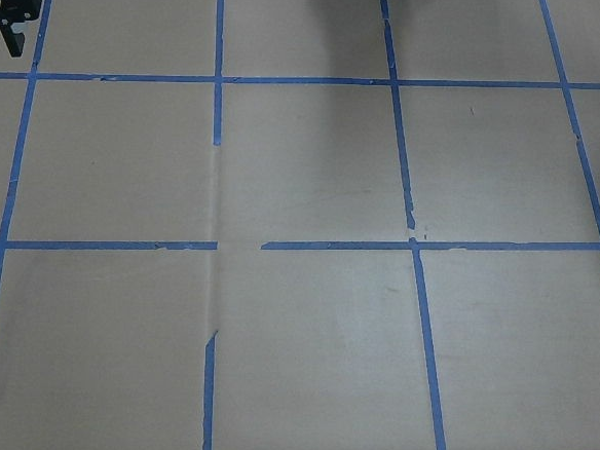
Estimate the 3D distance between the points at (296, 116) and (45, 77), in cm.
34.0
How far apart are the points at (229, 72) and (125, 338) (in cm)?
37.7
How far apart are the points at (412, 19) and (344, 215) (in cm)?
33.3
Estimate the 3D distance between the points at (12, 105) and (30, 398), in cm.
37.4
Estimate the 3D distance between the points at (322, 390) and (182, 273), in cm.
20.5
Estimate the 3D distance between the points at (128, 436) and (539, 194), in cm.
56.7
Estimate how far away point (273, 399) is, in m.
0.769
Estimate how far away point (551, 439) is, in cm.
76.2
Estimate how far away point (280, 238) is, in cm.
86.2
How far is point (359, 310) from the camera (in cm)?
82.3
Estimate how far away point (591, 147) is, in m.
0.943
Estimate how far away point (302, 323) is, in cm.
80.8
